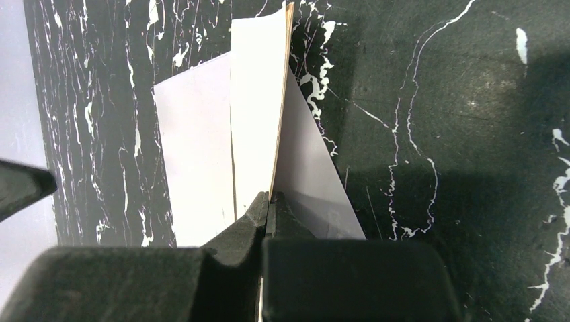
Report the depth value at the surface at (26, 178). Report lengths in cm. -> 15 cm, roughly.
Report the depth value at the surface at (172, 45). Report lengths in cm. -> 20 cm, roughly.
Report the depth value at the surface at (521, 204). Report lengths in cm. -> 9 cm, roughly.
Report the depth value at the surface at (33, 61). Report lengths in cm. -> 47 cm, roughly.
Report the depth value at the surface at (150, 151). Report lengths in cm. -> 24 cm, roughly.
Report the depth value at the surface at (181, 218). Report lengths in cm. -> 23 cm, roughly.
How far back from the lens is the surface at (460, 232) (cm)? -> 10 cm from the camera.
